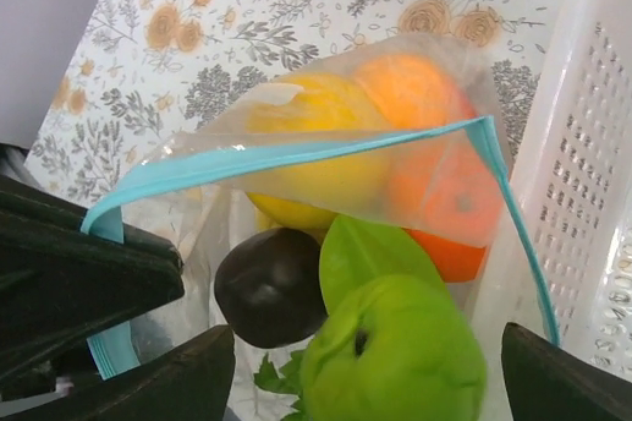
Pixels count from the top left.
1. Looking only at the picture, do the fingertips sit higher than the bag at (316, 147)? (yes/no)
No
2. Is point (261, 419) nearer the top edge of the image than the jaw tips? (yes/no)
No
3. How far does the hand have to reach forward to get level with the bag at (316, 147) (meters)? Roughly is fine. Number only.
0.02
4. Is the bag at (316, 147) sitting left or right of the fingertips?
left
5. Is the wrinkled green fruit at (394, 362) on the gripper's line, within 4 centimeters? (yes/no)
Yes
